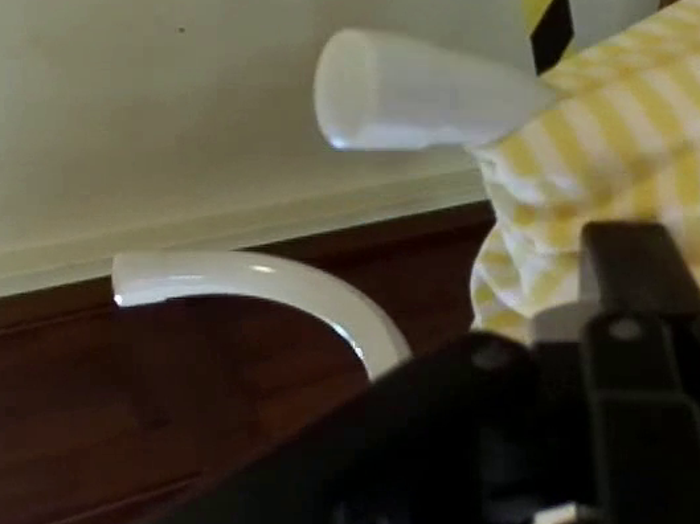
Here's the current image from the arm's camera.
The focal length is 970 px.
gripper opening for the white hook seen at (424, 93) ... 1.6 cm
